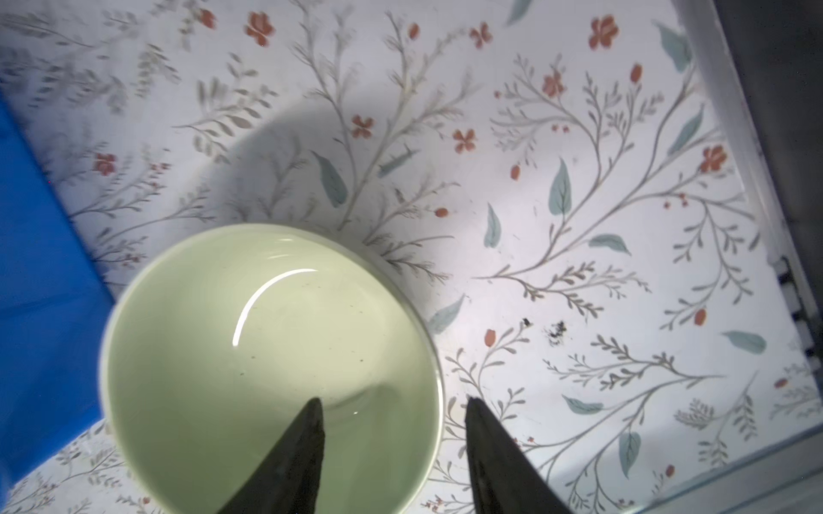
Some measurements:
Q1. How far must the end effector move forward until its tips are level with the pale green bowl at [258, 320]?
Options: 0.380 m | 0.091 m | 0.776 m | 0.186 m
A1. 0.091 m

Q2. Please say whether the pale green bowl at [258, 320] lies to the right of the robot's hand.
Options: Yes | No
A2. No

